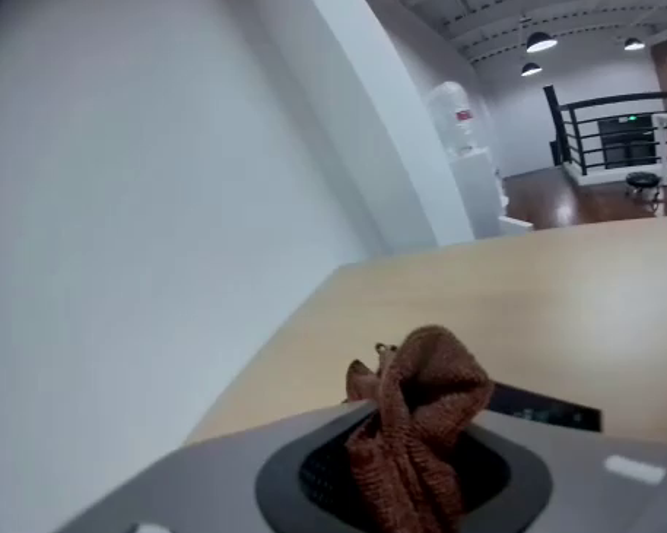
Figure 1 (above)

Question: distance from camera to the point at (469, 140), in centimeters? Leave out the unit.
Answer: 109.4

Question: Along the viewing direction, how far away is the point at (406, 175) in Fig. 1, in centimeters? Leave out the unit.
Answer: 77.0

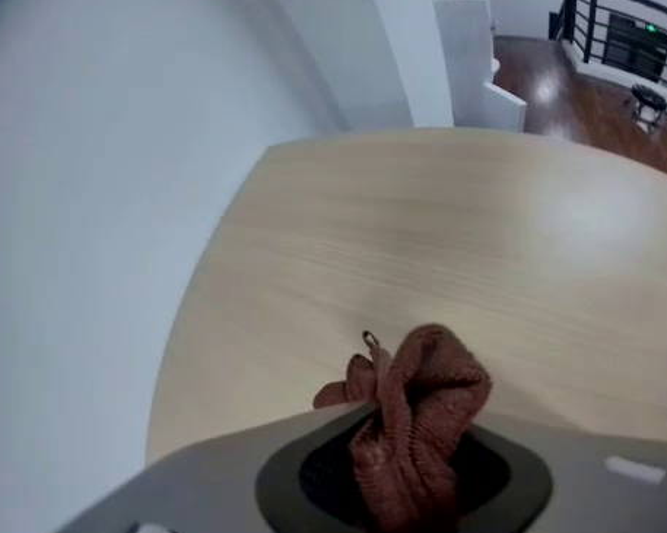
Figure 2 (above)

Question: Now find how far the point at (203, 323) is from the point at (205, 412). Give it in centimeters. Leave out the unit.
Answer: 12.7

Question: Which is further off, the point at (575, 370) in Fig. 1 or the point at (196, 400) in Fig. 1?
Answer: point at (196, 400) in Fig. 1

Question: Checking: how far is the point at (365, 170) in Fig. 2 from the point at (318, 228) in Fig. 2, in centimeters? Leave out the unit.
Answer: 11.5

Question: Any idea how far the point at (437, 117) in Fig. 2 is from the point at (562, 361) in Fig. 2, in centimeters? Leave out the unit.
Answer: 97.2

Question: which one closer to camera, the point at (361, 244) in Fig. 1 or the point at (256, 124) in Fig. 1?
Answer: point at (256, 124) in Fig. 1

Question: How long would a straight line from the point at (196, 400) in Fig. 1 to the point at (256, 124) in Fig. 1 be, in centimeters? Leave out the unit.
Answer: 78.7

